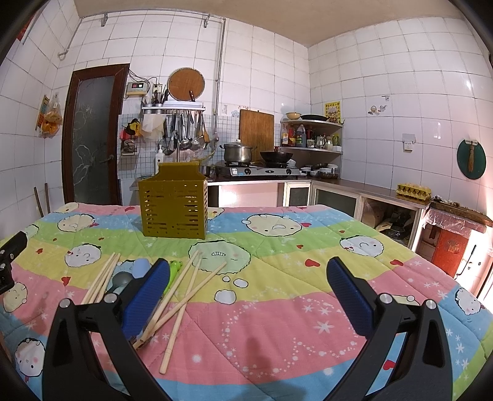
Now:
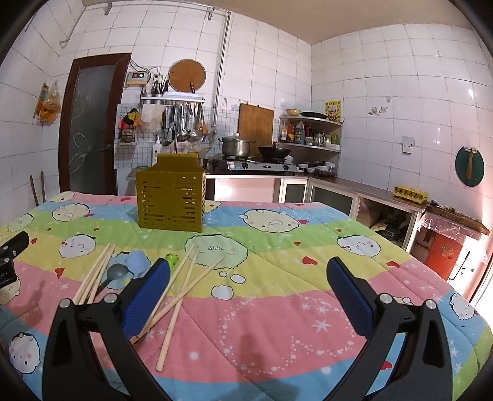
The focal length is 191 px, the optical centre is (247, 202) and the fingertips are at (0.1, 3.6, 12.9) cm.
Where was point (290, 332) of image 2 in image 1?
[292, 334]
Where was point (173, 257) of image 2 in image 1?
[177, 263]
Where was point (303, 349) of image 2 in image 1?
[305, 350]
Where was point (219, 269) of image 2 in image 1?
[223, 274]
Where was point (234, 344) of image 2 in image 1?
[236, 346]
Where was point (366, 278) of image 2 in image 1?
[367, 278]
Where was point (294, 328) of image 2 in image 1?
[296, 330]
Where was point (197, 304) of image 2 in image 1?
[200, 309]
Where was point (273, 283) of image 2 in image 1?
[276, 287]
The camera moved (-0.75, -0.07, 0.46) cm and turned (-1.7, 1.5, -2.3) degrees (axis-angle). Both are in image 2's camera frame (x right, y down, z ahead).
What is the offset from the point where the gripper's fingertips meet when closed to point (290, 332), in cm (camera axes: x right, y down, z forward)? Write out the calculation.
Same point in image 1: (292, 334)
Lens distortion: too large to triangulate
Estimated depth ≈ 16.5 cm
Right of the camera ≈ 4.6 cm
Down from the camera ≈ 13.9 cm
From the fingertips = (right, down, depth) - fingertips = (4.6, 13.9, 16.5) - (0.1, 3.6, 12.9) = (4.5, 10.3, 3.6) cm
If I closed now, would that point be between the fingertips? no
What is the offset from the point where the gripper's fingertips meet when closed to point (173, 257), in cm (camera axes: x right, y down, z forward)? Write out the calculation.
Same point in image 1: (177, 263)
Lens distortion: small
Without the rotation = (177, 263) rotated by (1.7, -1.5, 2.3) degrees = (170, 254)
Disparity in x = 170 - 173 = -3 px, too small to triangulate
Estimated depth ≈ 27.9 cm
Right of the camera ≈ -11.7 cm
Down from the camera ≈ 8.7 cm
From the fingertips = (right, down, depth) - fingertips = (-11.7, 8.7, 27.9) - (0.1, 3.6, 12.9) = (-11.8, 5.1, 15.0) cm
If I closed now, would that point be between the fingertips? no
